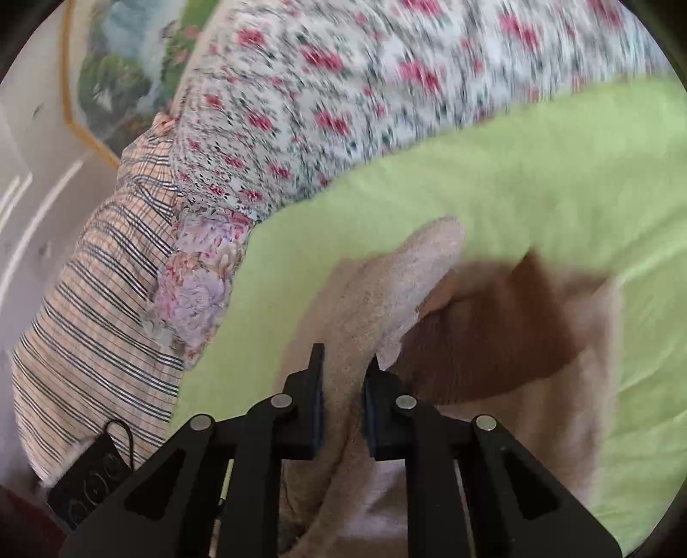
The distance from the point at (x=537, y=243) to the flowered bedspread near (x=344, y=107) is 29 cm.
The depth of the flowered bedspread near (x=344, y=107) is 30 cm.
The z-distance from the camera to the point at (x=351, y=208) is 37 cm.
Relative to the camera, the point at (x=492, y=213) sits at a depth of 21 cm.
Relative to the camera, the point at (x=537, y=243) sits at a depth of 17 cm.
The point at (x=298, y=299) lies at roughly 38 cm from the camera.
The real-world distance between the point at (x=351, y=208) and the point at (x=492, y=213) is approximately 21 cm.
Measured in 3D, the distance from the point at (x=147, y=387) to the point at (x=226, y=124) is 67 cm.
